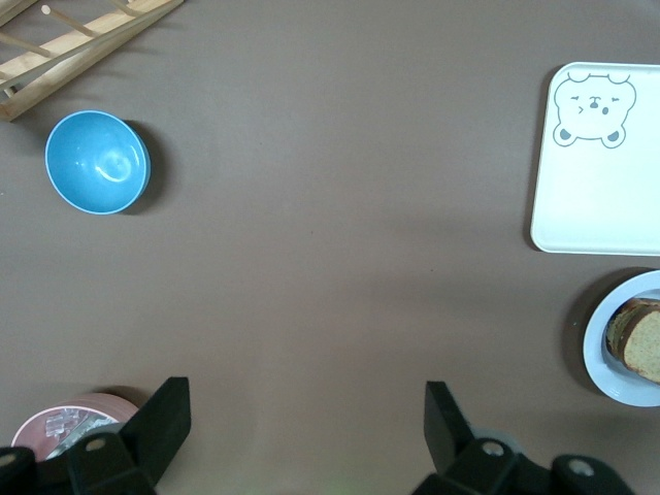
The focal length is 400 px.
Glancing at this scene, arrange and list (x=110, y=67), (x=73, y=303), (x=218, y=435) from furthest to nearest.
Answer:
(x=218, y=435)
(x=73, y=303)
(x=110, y=67)

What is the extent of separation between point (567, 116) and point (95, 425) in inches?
32.73

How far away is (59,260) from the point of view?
0.603m

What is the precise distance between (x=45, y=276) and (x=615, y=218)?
865mm

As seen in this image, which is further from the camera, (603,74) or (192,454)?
(192,454)

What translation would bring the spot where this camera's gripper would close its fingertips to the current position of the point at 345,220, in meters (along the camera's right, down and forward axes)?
(0.029, -0.109, 0.428)

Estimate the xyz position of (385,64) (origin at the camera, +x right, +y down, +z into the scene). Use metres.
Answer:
(0.072, -0.260, 0.551)

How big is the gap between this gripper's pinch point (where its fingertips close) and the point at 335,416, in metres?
0.530

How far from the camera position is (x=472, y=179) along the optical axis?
58.1cm

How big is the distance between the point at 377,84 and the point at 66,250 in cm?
52.2

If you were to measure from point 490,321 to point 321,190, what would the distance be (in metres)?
0.331

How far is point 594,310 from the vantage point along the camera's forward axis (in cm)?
61.9

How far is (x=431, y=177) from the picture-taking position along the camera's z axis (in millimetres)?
581

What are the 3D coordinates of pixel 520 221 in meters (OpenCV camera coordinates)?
(0.279, -0.046, 0.593)

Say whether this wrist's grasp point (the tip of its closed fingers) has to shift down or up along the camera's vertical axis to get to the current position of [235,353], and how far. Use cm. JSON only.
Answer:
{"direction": "down", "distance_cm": 9.8}

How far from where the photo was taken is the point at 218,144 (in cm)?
57.1

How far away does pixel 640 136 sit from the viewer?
56.8 cm

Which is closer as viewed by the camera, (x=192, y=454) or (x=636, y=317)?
(x=636, y=317)

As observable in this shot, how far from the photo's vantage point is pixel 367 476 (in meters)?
0.673

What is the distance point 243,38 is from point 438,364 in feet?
1.842

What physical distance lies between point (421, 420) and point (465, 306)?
0.668 feet

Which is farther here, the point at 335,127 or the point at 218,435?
the point at 218,435

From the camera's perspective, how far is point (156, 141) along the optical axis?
57.0cm

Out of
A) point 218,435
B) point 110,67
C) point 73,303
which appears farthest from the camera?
point 218,435

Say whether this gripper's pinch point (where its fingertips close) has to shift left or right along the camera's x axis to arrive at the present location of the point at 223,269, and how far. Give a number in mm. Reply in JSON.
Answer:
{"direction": "left", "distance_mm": 156}

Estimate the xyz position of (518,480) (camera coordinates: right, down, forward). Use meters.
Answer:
(0.046, 0.056, 0.098)

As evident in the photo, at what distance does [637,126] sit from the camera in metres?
0.566
